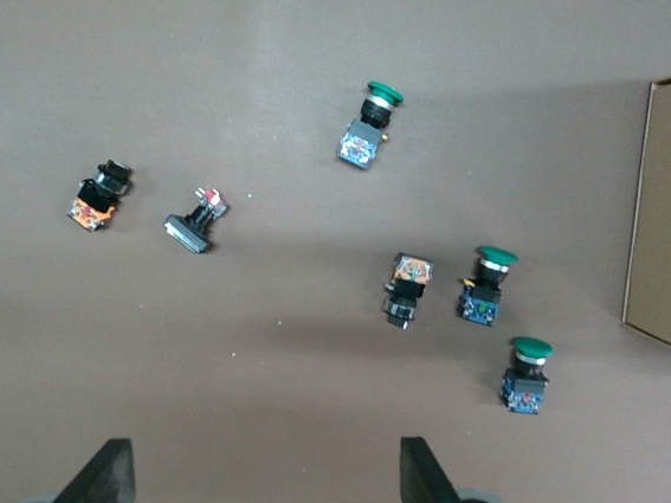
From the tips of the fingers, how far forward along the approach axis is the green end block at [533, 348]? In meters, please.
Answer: 0.314 meters from the fingertips.
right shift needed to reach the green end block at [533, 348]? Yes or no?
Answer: yes
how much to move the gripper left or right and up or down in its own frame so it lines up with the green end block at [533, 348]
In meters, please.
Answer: The gripper should go 0.266 meters to the right and 0.044 meters down.
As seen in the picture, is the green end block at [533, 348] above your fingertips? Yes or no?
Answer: Yes.
